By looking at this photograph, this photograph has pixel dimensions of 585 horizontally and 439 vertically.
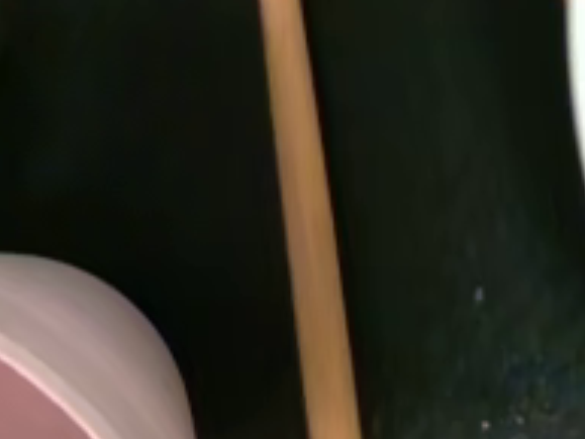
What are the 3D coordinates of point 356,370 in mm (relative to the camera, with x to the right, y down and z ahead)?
(9, 23, 151)

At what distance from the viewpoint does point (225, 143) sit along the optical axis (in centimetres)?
15.8

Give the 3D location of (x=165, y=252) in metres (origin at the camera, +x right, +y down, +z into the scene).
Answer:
(-0.021, 0.005, 0.162)

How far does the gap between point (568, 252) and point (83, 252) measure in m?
0.079

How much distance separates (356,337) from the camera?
15.1cm

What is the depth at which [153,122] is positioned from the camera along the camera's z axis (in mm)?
162

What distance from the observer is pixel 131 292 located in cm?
16.5

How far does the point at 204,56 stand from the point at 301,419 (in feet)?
0.196

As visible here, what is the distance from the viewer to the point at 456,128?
144 mm

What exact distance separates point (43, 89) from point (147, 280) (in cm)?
3.9

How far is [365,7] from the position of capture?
149 millimetres

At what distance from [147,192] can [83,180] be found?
13 mm

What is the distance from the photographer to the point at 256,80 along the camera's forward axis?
155 millimetres

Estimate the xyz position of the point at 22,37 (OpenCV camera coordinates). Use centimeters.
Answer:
(-4.8, -3.2, 17.1)

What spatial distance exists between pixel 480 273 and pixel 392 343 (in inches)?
0.66

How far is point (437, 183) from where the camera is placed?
5.73 inches

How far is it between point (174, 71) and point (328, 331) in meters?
0.049

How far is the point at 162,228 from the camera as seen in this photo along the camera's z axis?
6.38 inches
